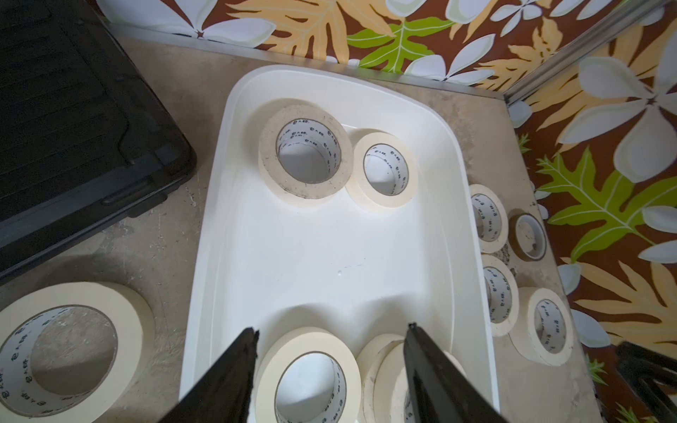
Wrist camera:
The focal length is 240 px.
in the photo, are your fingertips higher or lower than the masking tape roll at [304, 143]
The fingertips are lower in the photo.

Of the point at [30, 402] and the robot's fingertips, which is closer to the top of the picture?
The robot's fingertips are nearer the top of the picture than the point at [30, 402].

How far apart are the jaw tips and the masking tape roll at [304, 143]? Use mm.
About 305 mm from the masking tape roll at [304, 143].

